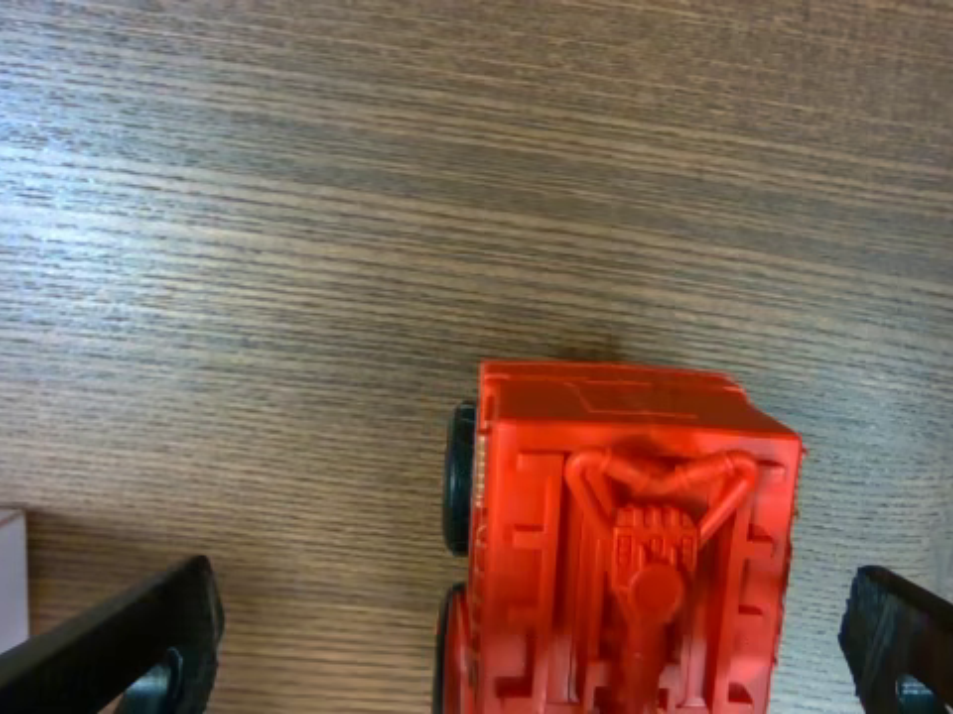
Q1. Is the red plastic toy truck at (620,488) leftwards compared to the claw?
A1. No.

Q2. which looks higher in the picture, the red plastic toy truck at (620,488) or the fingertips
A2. The red plastic toy truck at (620,488).

